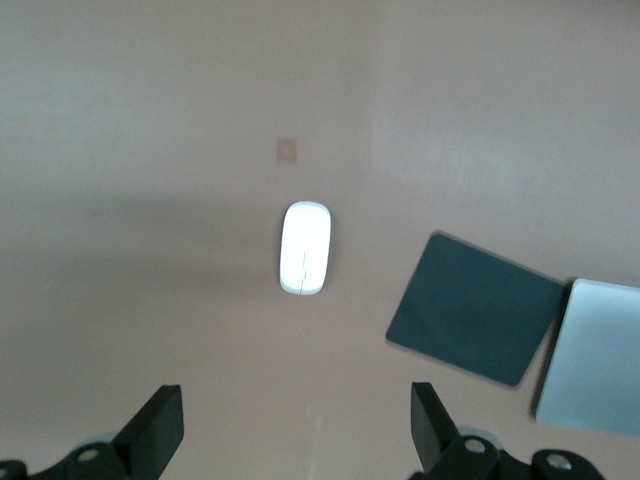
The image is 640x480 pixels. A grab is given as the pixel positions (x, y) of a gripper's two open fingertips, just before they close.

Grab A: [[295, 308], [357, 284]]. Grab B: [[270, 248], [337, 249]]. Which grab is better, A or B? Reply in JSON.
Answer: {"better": "B", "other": "misses"}

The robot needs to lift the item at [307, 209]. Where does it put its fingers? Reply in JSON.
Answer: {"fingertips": [[274, 245], [335, 252]]}

